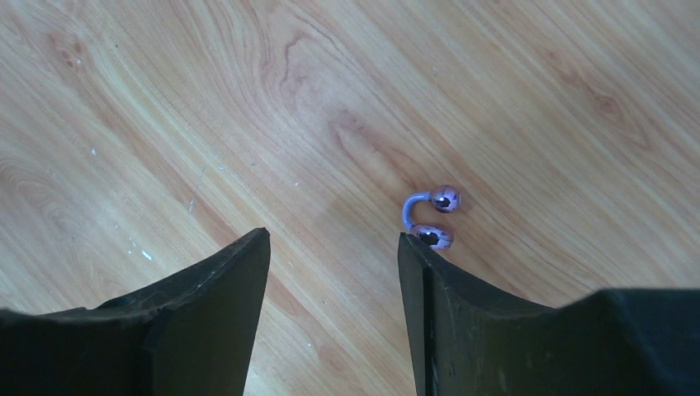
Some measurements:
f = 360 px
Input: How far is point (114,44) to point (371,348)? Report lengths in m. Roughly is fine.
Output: About 0.22 m.
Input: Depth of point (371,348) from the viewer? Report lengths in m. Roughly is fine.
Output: Roughly 0.19 m from the viewpoint.
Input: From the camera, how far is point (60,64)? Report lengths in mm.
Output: Depth: 203 mm.
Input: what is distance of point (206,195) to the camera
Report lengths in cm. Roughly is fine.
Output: Roughly 20 cm from the viewpoint.
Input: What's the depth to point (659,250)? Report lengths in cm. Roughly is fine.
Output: Roughly 14 cm.
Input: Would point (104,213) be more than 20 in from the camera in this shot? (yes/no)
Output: No.
